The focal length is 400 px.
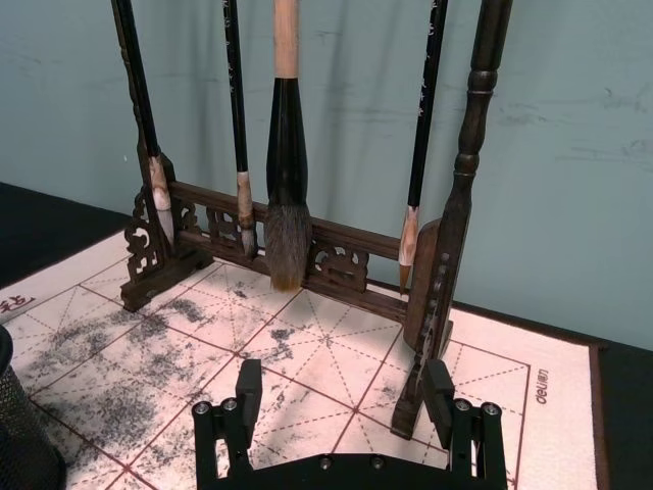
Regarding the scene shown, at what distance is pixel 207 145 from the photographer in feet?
1.439

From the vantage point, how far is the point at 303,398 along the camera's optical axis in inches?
10.94

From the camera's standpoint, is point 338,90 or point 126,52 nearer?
point 126,52

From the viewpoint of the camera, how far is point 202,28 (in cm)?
38.1

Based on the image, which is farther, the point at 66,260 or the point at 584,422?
the point at 66,260

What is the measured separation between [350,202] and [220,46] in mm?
194

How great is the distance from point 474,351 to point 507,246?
0.311 ft

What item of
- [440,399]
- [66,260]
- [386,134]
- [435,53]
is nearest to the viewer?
[440,399]

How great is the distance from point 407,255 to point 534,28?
0.606 feet

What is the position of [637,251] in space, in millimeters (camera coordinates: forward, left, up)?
(302, -237, -5)

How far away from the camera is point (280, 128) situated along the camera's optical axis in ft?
0.755

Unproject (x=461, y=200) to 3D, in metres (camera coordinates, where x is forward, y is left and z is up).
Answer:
(0.218, -0.075, 0.024)

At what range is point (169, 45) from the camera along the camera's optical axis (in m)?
0.405

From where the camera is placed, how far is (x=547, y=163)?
0.304 metres

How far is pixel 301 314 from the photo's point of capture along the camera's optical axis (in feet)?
1.166

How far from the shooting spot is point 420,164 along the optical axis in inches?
8.34

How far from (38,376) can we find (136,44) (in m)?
0.249

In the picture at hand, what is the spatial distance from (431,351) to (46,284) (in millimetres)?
372

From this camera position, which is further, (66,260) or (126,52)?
(66,260)

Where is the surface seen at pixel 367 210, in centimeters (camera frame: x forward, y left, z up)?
(38.5, -4.2, 3.3)

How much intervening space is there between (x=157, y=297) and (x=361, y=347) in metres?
0.198

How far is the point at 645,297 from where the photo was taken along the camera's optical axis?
0.311m

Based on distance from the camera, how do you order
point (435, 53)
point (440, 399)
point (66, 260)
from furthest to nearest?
point (66, 260), point (435, 53), point (440, 399)
